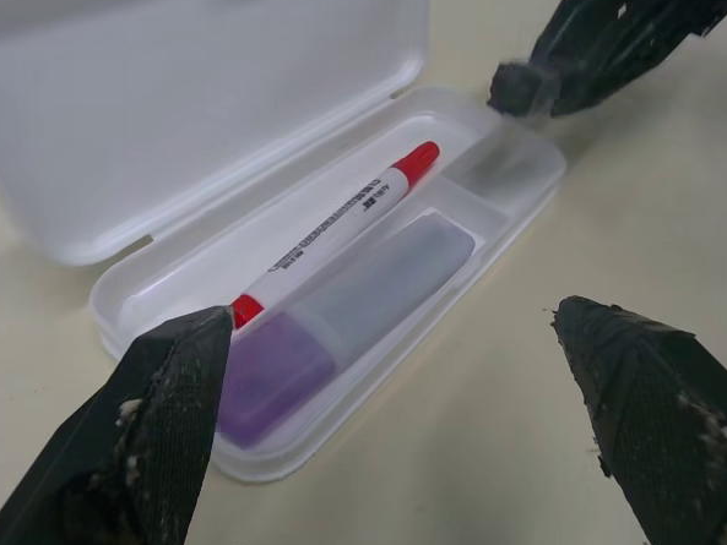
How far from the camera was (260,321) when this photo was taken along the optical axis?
16.0 centimetres

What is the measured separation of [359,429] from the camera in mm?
150

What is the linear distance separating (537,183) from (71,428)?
0.720 ft

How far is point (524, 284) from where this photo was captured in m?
0.193

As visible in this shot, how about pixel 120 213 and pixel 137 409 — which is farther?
pixel 120 213

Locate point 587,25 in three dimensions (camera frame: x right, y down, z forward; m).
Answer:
(0.077, -0.085, 0.165)

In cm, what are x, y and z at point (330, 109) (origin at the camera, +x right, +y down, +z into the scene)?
(-1.5, -7.5, 22.1)

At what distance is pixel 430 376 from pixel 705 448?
0.105 meters

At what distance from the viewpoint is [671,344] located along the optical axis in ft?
0.242

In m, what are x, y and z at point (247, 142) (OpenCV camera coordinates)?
(-0.046, -0.051, 0.190)

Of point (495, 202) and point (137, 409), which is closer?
point (137, 409)

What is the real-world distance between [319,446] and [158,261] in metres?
0.089

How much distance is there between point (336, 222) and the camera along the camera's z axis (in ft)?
0.633

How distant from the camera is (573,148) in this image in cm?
25.3

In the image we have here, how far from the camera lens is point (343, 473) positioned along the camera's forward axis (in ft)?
0.464

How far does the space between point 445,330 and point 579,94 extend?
0.314 ft

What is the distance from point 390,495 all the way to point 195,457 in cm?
7.8

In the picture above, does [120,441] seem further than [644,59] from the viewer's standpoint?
No

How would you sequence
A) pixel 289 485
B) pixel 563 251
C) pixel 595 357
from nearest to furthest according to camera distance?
pixel 595 357
pixel 289 485
pixel 563 251

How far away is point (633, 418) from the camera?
0.251 ft

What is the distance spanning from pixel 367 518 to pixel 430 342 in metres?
0.063

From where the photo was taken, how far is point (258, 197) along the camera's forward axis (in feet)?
0.666

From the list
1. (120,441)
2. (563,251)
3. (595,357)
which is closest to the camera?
(120,441)
